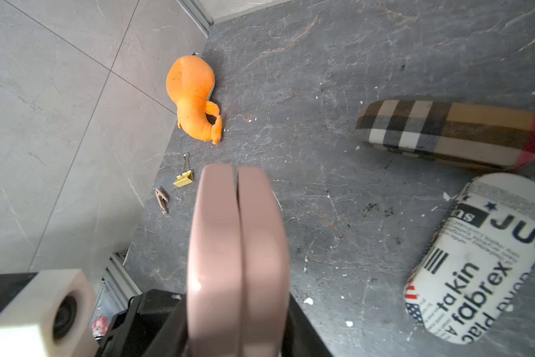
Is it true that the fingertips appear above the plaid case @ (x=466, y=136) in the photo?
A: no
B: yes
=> A
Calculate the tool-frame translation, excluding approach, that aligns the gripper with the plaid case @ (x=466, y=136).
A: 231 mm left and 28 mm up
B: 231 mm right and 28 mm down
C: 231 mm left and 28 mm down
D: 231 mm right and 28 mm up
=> D
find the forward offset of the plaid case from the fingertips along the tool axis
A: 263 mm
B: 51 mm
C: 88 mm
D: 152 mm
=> D
